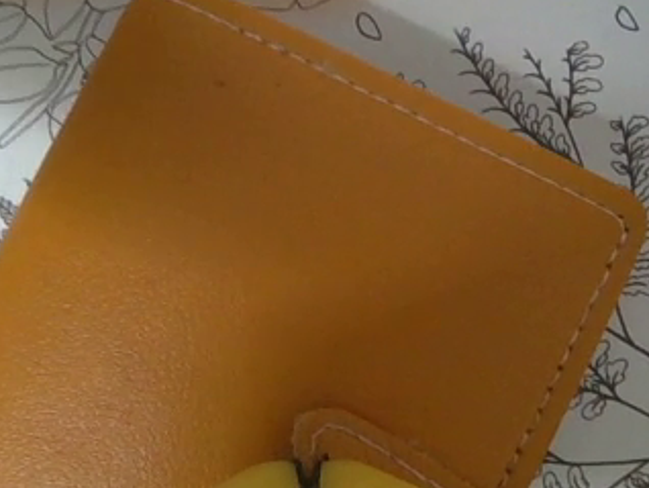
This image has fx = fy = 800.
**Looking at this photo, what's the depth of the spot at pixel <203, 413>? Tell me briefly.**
In camera coordinates, the spot at pixel <203, 413> has a depth of 4.0 in.

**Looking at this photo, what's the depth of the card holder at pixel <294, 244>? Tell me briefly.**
In camera coordinates, the card holder at pixel <294, 244> has a depth of 4.0 in.

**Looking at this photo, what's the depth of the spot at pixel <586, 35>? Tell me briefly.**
In camera coordinates, the spot at pixel <586, 35> has a depth of 4.6 in.

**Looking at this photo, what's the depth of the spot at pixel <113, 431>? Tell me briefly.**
In camera coordinates, the spot at pixel <113, 431> has a depth of 4.0 in.

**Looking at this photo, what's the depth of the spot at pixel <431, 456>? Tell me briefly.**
In camera coordinates, the spot at pixel <431, 456> has a depth of 4.0 in.

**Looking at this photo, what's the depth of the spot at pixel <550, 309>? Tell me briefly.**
In camera coordinates, the spot at pixel <550, 309> has a depth of 4.1 in.

